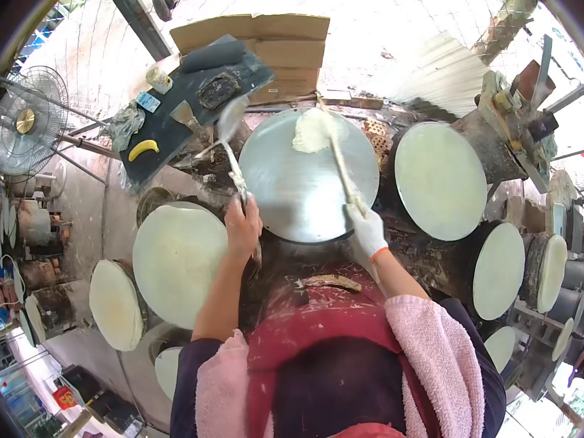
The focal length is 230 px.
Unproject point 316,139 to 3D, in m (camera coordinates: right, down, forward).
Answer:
(0.066, -0.221, 0.592)

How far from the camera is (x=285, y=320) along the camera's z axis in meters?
0.311

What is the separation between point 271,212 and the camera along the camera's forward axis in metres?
0.608

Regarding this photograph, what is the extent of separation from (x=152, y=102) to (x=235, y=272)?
0.647 metres

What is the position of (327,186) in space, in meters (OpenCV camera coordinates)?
(0.098, -0.091, 0.609)

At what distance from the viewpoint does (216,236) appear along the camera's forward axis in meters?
0.561

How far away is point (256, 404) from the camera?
163 mm

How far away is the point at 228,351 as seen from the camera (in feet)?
0.651

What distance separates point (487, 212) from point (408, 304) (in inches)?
75.02

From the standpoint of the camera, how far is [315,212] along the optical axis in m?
0.607

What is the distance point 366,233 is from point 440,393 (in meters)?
0.399

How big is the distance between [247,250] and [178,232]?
0.299 meters

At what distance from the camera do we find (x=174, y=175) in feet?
4.604

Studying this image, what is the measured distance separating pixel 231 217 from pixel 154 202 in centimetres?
96.0

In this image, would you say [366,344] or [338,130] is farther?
[338,130]

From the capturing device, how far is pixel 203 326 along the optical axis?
1.186 feet

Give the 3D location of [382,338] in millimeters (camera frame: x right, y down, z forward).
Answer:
(103, 135, 214)

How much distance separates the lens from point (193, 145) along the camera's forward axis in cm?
64.0

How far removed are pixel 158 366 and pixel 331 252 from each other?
109.8cm
